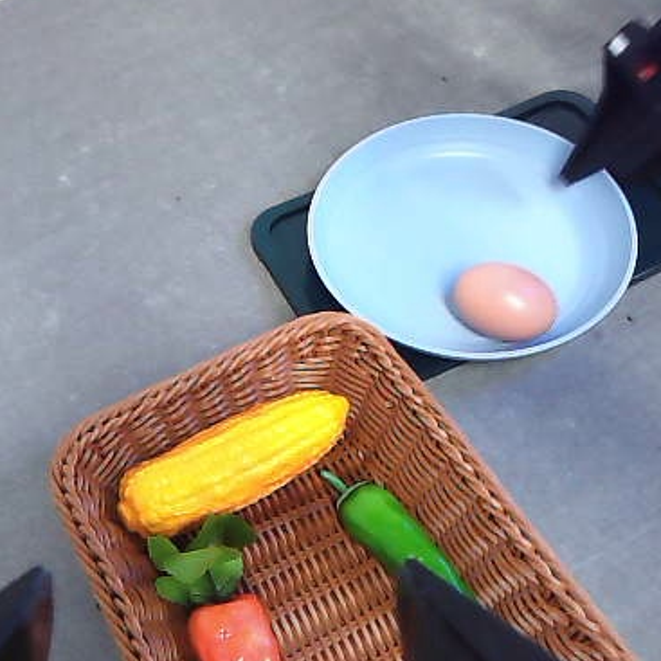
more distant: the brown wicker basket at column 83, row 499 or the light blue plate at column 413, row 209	The light blue plate.
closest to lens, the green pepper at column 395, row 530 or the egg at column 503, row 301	The green pepper.
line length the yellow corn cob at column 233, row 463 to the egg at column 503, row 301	19.2 centimeters.
